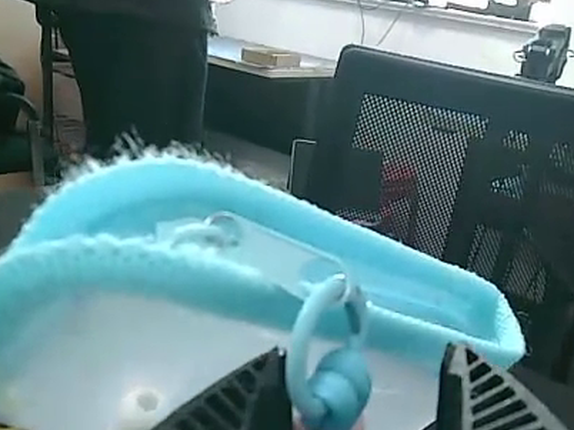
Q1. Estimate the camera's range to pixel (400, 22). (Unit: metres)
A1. Approx. 2.470 metres.

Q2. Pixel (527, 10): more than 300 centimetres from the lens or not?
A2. No.

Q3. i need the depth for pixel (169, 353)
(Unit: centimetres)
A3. Approx. 13.3 centimetres.

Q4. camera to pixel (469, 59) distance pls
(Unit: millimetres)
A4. Approx. 2311 millimetres.

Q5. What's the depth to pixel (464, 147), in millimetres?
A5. Approx. 576 millimetres.

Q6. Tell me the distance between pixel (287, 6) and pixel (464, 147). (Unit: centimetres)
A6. Approx. 230.2 centimetres.

